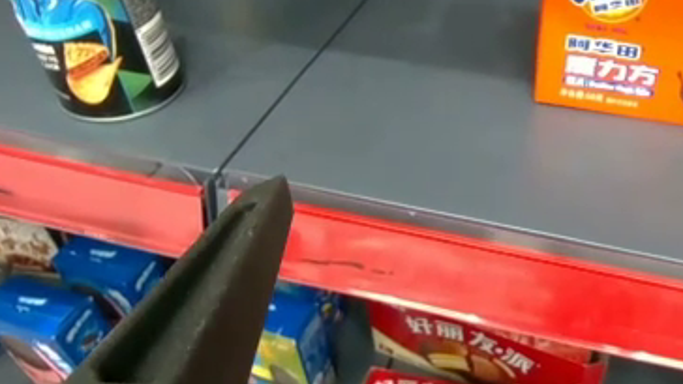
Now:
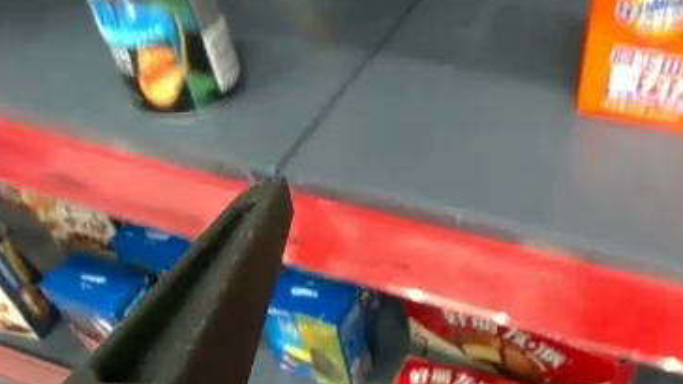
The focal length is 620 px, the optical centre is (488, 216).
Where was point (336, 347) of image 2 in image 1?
[297, 362]
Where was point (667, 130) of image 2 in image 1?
[626, 118]
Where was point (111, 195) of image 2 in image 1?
[45, 206]
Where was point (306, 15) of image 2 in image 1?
[245, 11]
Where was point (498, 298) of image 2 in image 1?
[465, 298]
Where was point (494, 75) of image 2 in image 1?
[448, 69]
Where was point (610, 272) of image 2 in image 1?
[573, 262]
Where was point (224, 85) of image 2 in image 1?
[161, 82]
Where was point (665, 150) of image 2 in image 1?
[624, 138]
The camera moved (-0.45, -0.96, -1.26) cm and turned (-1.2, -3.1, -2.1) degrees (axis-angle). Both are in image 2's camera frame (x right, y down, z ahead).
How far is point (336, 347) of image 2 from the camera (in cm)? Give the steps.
In image 1: (297, 362)
Lens distortion: small
Without the rotation = (297, 362) rotated by (1.2, 3.1, 2.1) degrees = (329, 340)
Disparity in x = 329 − 336 = -7 px, too small to triangulate
Estimated depth ≈ 59.9 cm
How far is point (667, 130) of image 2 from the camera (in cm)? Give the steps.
In image 1: (626, 118)
Lens distortion: small
Without the rotation = (626, 118) rotated by (1.2, 3.1, 2.1) degrees = (666, 109)
Disparity in y = 109 − 130 = -21 px
Pixels from centre = 109 − 216 = -107 px
Depth = (focal length × move down − pixels from centre × move ahead) / disparity = (620 × (-0.96) − (-107) × (-1.26)) / (-21) = (-595.2 − 134.82) / (-21) = -730.02 / (-21) = 34.8 cm
